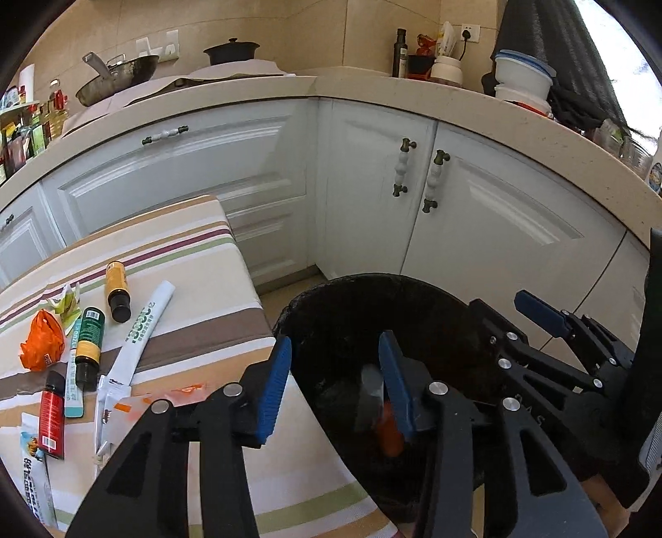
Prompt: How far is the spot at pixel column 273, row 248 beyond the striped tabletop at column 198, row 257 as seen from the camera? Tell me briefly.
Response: Approximately 63.3 cm.

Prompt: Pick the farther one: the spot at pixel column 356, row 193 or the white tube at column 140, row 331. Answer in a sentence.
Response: I think the spot at pixel column 356, row 193.

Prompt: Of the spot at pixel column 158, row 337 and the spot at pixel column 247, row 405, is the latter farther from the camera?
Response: no

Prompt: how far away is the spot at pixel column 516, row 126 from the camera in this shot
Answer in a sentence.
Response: I'd estimate 21.5 cm.

